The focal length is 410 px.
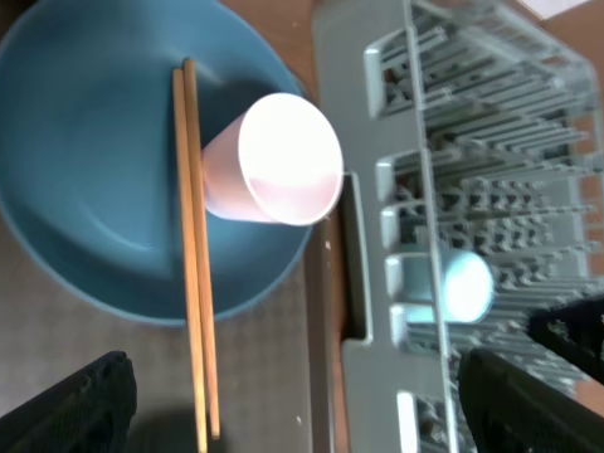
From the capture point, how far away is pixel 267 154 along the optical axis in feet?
0.851

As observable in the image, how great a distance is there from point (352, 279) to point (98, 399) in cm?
30.9

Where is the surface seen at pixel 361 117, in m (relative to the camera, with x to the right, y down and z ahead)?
(0.050, -0.092, 0.348)

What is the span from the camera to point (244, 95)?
30.2 cm

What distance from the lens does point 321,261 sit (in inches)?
14.22

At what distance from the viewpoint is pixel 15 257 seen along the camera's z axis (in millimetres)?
217

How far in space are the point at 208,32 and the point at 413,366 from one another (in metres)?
0.286

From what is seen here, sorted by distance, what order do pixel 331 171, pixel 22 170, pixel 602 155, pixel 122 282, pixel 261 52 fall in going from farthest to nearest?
1. pixel 602 155
2. pixel 261 52
3. pixel 331 171
4. pixel 122 282
5. pixel 22 170

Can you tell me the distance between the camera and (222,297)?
0.250 m

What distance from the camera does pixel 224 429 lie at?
0.947 feet

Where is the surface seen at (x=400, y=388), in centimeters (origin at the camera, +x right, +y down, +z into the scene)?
(7.9, 13.0, 32.8)

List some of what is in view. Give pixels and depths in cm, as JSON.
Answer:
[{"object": "pinkish-white cup", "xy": [271, 160], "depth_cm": 26.0}, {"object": "chopsticks", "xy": [193, 227], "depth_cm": 24.1}]

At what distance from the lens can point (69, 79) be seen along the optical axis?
23.0 cm

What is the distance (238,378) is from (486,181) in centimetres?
42.1

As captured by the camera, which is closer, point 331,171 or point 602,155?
point 331,171

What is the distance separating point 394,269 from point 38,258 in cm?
24.8

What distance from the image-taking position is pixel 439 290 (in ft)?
0.994

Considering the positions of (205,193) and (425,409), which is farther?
(425,409)
